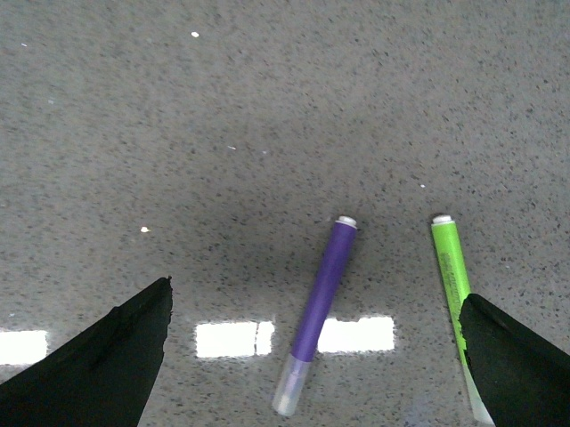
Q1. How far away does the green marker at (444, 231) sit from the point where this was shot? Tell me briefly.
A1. It's 238mm away.

